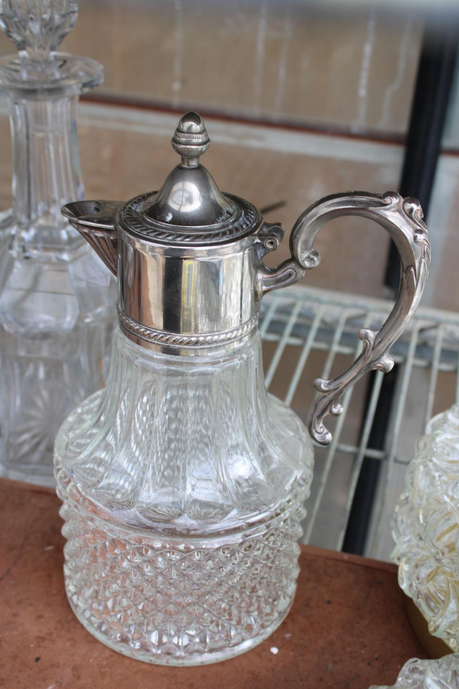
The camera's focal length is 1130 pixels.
The acorn finial on lid at pixel (x=190, y=139) appears at a camera distance of 51.9 cm.
The glass decanter at pixel (x=199, y=418) appears at a camera distance of 57.7 cm.
Relative to the camera, the spot at pixel (x=242, y=257) sits at a depth of 53.5 cm.
